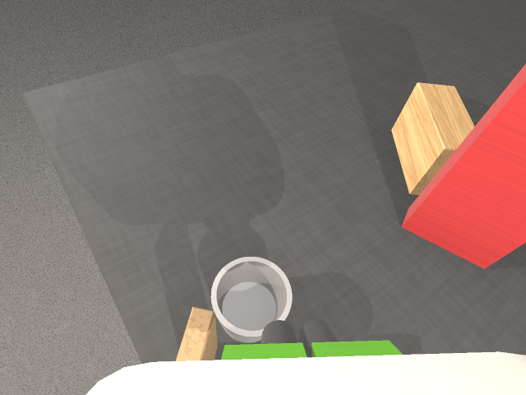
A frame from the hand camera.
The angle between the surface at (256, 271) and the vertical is 7°.
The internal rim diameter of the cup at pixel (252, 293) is 4.1 centimetres.
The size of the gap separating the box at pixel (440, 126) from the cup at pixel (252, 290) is 15.1 centimetres.
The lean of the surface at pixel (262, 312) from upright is 90°.
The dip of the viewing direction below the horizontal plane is 54°.
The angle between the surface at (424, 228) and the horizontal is 90°.
